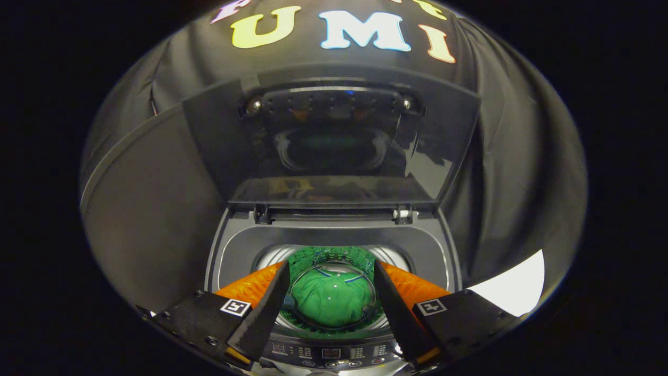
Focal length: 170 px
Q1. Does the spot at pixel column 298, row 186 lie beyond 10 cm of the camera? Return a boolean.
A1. True

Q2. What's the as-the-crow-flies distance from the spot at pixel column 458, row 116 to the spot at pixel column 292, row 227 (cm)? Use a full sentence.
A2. The estimated distance from the spot at pixel column 292, row 227 to the spot at pixel column 458, row 116 is 28.3 cm.

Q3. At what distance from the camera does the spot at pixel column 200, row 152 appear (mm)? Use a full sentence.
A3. Seen from the camera, the spot at pixel column 200, row 152 lies at a depth of 182 mm.

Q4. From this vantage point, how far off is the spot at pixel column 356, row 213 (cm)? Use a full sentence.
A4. The z-distance from the camera to the spot at pixel column 356, row 213 is 26.3 cm.

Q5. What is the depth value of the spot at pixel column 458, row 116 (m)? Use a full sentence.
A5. The spot at pixel column 458, row 116 is at a depth of 0.150 m.

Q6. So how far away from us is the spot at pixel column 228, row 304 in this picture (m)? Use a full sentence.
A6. The estimated depth of the spot at pixel column 228, row 304 from the camera is 0.057 m.

